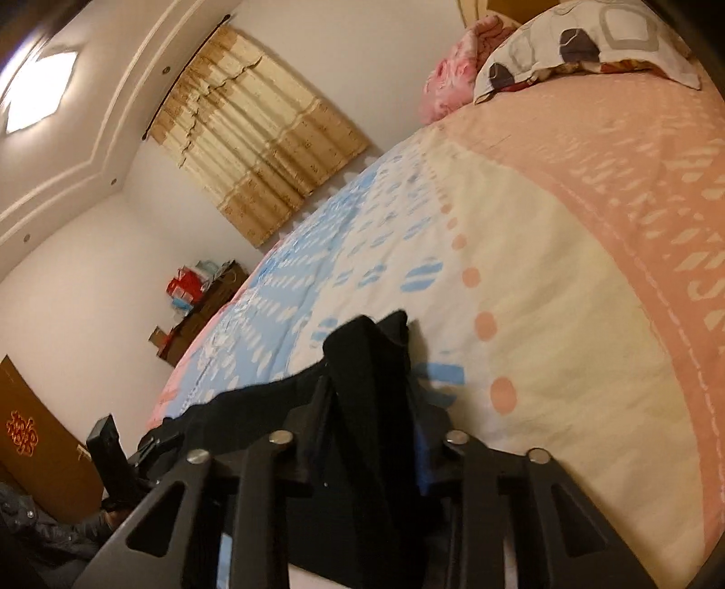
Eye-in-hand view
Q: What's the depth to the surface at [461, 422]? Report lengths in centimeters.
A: About 9.6 cm
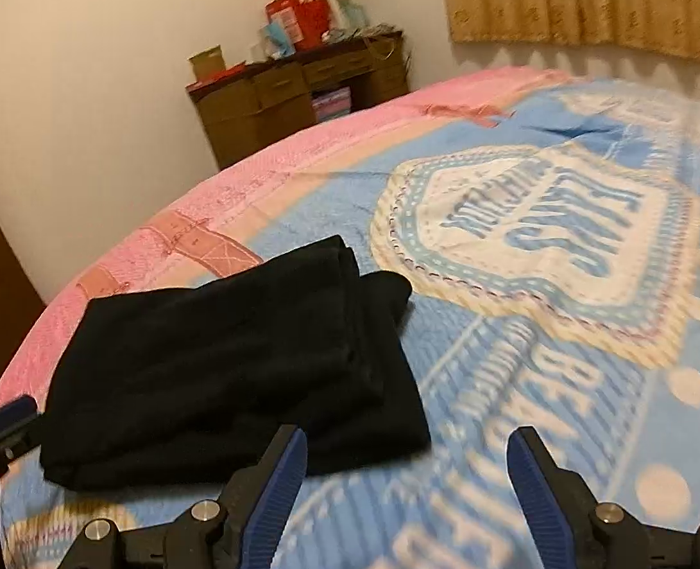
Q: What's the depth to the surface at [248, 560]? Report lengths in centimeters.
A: About 6.4 cm
